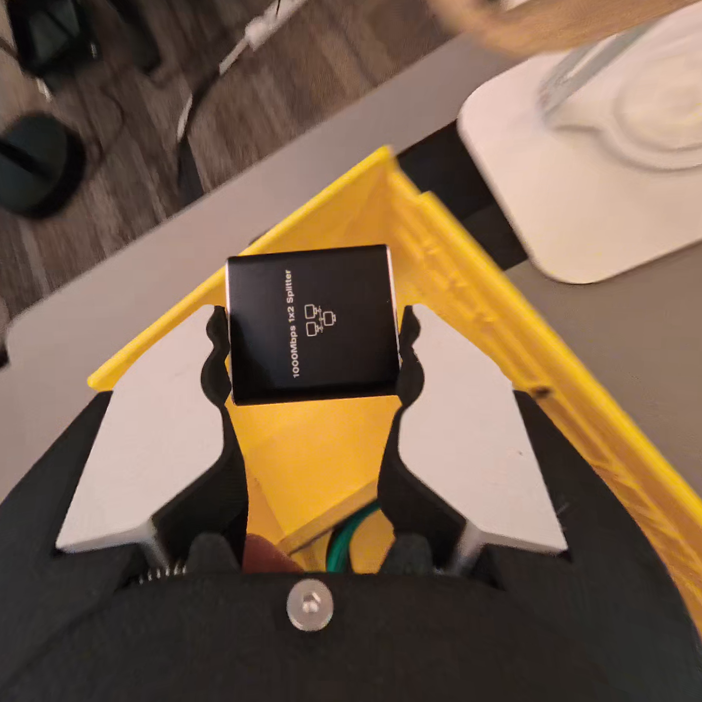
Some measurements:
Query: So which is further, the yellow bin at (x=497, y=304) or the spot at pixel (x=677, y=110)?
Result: Looks like the spot at pixel (x=677, y=110).
